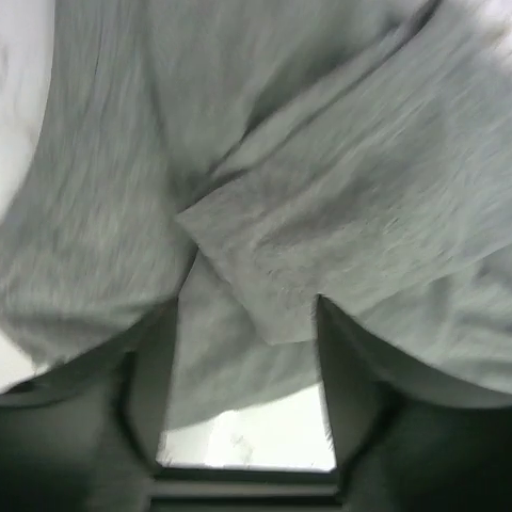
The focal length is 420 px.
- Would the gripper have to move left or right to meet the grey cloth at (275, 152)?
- Right
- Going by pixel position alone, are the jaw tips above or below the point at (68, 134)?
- Below
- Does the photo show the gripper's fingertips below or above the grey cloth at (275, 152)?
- Below
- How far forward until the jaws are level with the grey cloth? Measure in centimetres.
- 10.0 centimeters
